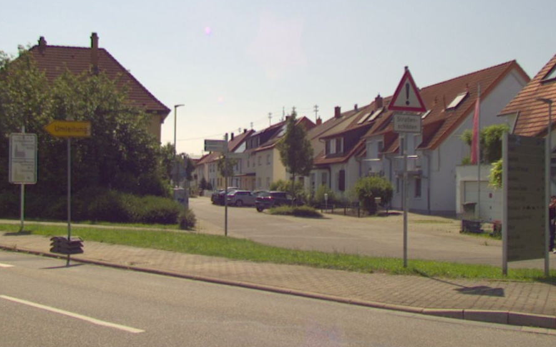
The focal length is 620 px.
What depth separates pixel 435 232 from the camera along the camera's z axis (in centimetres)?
3111

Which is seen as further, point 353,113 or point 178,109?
point 353,113

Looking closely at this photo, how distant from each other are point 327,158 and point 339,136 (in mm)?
3301

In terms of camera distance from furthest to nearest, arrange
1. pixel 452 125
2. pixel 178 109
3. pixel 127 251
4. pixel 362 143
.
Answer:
pixel 362 143
pixel 452 125
pixel 178 109
pixel 127 251

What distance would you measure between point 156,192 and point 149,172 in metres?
5.30

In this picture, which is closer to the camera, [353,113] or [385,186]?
[385,186]

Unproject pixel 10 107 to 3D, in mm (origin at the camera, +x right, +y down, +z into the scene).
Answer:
(-14402, -3469, 32402)

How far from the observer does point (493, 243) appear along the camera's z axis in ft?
83.1

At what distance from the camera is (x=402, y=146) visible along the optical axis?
44.8 m

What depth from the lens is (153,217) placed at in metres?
26.6

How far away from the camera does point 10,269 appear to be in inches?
440

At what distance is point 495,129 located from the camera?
33843 mm

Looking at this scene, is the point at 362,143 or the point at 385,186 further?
the point at 362,143

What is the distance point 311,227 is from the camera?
105 feet

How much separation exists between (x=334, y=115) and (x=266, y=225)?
36.5 m

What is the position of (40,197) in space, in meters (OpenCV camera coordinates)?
(-11.35, 1.12, 28.92)

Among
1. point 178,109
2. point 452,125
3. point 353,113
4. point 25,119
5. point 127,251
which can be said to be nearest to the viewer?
point 127,251

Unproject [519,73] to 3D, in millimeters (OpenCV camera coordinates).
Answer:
(15598, -6320, 41989)

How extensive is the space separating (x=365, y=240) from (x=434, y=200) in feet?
56.3

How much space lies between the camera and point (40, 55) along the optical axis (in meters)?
44.5

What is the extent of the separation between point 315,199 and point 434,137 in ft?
45.0

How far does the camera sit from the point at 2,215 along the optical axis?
27.1 metres

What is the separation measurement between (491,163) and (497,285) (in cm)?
2632
